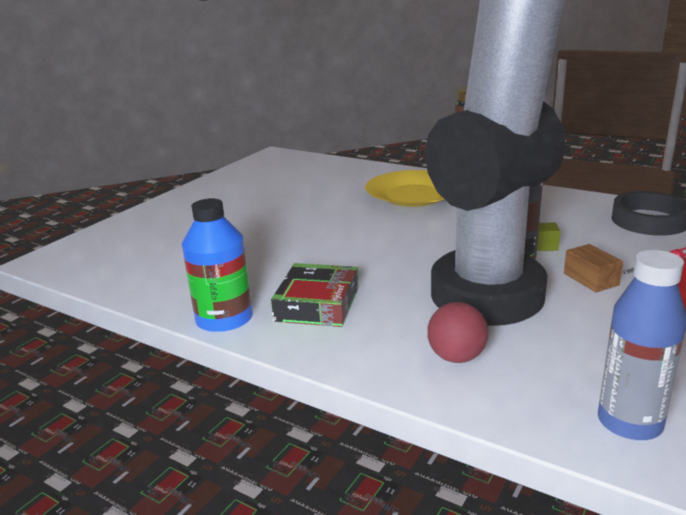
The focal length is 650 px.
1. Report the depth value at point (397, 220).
893mm.
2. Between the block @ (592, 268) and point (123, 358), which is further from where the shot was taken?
Point (123, 358).
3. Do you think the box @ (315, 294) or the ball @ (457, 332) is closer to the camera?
The ball.
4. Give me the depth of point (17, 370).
2175mm.
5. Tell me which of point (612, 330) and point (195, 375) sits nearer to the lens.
Point (612, 330).
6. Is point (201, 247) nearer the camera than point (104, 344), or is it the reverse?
Point (201, 247).
